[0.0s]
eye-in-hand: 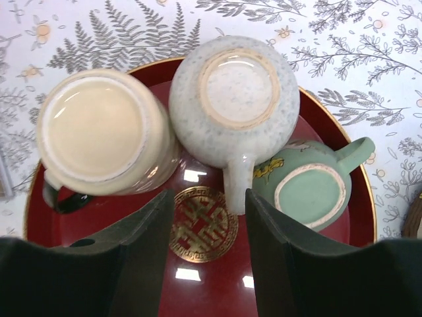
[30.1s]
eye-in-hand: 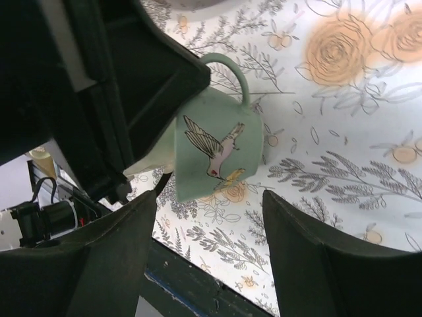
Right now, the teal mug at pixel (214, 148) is 3.0 centimetres from the gripper tips.
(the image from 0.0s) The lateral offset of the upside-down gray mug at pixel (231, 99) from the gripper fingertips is 1.3 centimetres to the right.
